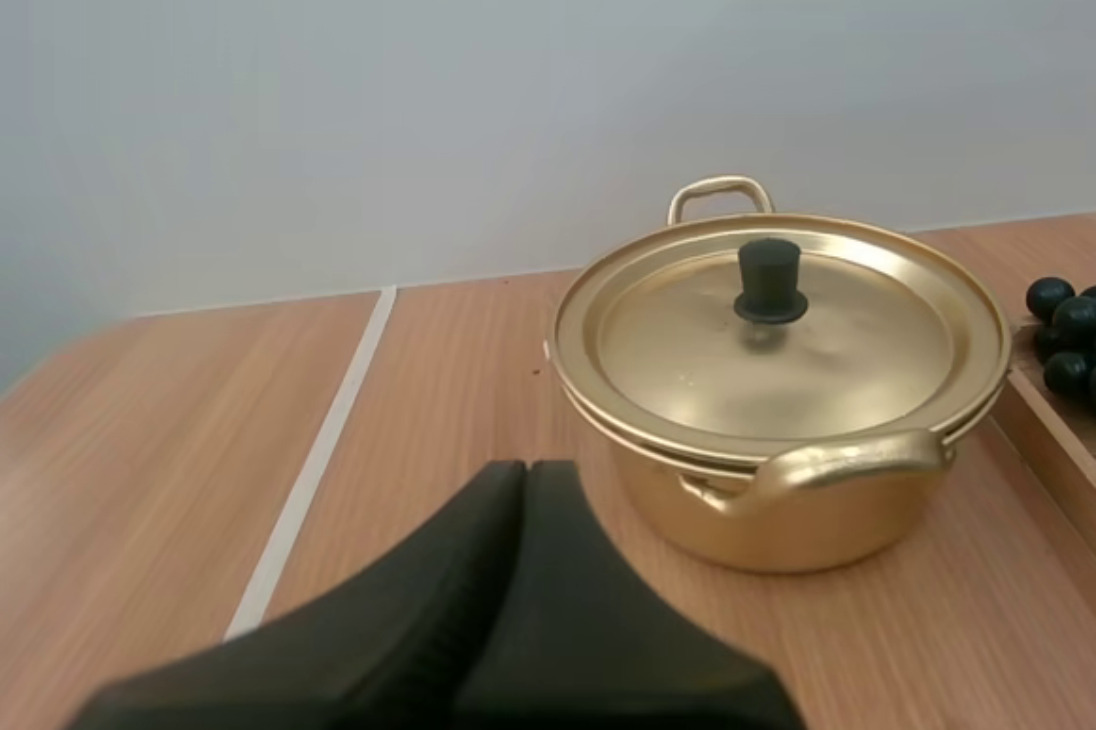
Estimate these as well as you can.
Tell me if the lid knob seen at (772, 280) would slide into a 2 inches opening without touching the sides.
Yes
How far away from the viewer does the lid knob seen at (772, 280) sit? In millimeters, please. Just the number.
269
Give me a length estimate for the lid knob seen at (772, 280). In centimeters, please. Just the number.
3.2
